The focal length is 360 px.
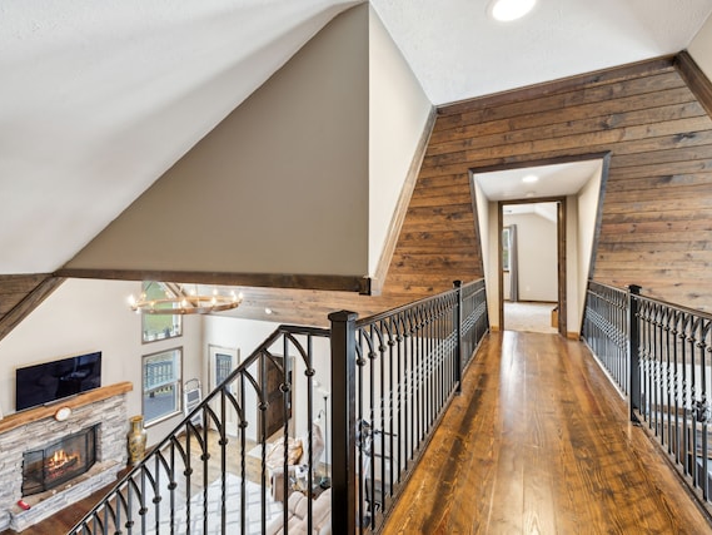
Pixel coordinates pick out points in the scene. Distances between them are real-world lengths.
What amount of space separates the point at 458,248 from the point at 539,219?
19.8 ft

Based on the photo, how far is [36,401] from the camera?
5152 millimetres

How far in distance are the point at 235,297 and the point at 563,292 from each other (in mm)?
4638

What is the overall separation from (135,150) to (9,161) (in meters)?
0.58

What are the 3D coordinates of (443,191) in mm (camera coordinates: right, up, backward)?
(1028, 899, -4205)

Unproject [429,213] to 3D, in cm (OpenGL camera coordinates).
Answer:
(93, 68, -453)

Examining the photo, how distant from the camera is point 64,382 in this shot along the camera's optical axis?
214 inches

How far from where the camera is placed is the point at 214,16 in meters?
1.43

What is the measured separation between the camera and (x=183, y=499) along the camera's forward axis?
5.60 m

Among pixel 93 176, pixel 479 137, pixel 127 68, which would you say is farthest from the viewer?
pixel 479 137

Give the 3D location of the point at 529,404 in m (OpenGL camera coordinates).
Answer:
(1.39, -1.09, -2.86)

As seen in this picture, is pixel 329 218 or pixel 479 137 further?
pixel 479 137

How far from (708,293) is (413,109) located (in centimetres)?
414

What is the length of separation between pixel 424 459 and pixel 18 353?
19.4 ft

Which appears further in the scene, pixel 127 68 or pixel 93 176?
pixel 93 176

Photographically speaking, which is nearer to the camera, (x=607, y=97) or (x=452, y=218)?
(x=607, y=97)

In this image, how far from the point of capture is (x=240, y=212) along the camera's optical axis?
6.71 feet

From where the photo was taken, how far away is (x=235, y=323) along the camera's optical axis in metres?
7.73

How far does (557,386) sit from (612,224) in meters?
1.96

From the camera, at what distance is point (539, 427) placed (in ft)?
8.08

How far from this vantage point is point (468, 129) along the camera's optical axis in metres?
3.49

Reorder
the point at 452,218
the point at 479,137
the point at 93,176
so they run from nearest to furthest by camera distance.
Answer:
the point at 93,176
the point at 479,137
the point at 452,218

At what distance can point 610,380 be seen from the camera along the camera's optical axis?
10.9 feet
